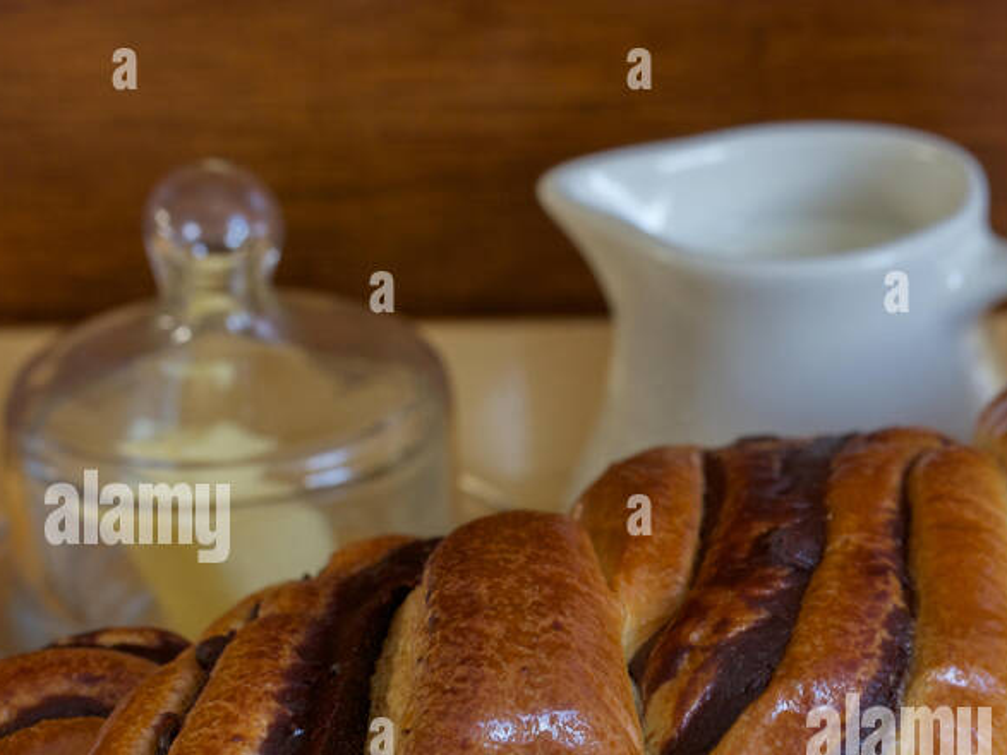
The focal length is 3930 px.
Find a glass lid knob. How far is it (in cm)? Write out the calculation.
Position in the image: (213, 244)
Endpoints: (205, 158), (223, 321)
Size in the image = √((223 − 205)² + (321 − 158)²) = 164 px
Physical size ≈ 2.9 cm
Distance = focal length × physical size / size in the image = 3930 × 2.9 / 164 = 69.5 cm
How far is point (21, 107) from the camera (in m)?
0.77
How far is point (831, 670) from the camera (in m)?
0.58
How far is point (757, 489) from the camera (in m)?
0.62
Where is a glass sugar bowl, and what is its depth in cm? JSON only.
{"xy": [210, 433], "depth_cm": 69.0}
